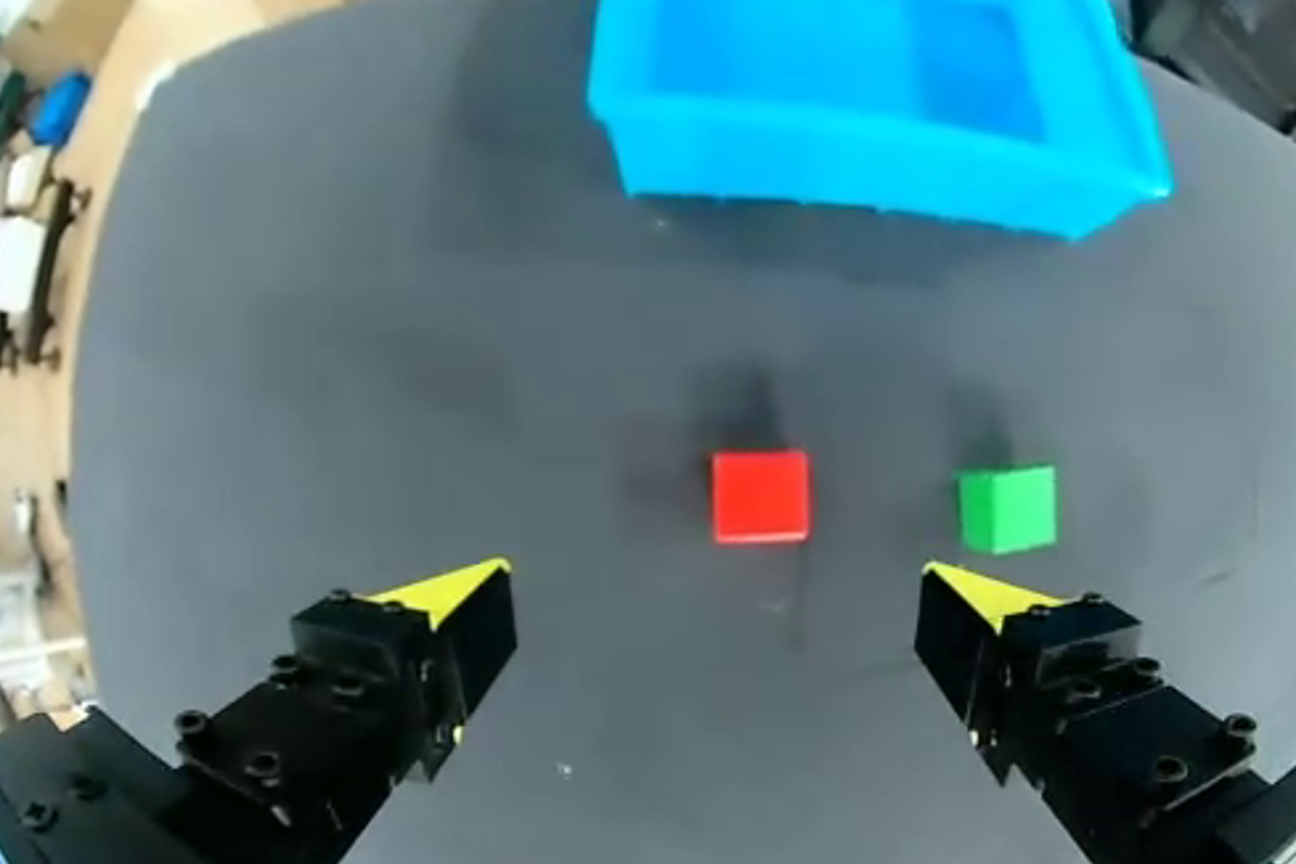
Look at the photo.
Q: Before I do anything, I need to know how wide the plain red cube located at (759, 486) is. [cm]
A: 3.1 cm
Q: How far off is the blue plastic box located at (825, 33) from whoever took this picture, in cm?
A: 24.2 cm
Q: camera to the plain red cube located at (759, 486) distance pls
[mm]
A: 179 mm
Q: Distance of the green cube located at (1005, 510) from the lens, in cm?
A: 18.3 cm
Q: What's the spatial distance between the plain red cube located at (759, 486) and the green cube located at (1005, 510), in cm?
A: 9.5 cm
